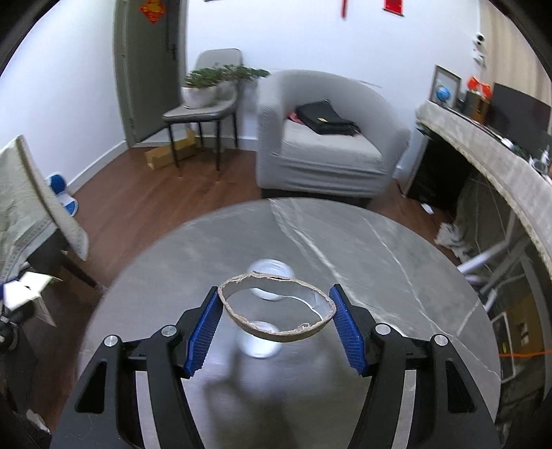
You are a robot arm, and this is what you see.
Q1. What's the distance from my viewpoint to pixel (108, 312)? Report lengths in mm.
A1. about 156 millimeters

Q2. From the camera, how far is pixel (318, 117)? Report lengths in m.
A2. about 0.983 meters

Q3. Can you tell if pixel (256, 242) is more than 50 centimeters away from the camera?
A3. no

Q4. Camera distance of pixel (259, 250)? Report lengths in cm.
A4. about 23.0 centimeters

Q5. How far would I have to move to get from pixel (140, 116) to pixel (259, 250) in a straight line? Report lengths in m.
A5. about 2.401 meters

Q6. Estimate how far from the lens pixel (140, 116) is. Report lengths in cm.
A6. about 168.0 centimeters

